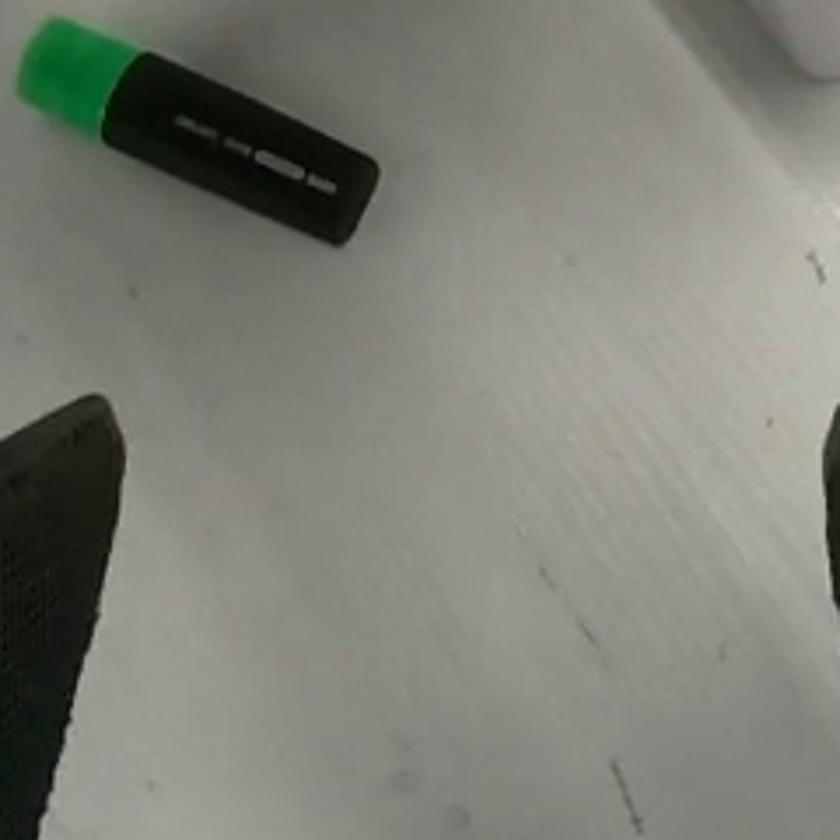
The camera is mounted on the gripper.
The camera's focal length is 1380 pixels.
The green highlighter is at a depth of 14 inches.
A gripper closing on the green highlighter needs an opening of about 1 inch.
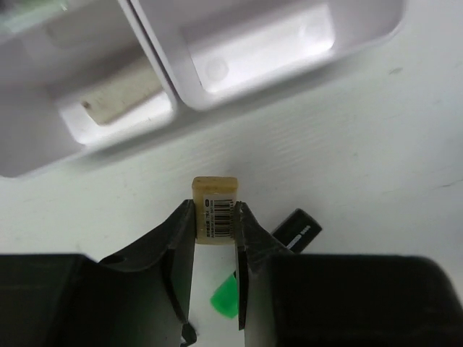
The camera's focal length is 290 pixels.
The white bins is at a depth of 7 inches.
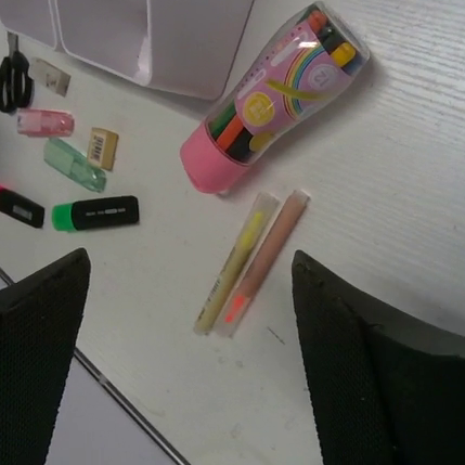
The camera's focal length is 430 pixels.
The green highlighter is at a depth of 15 inches.
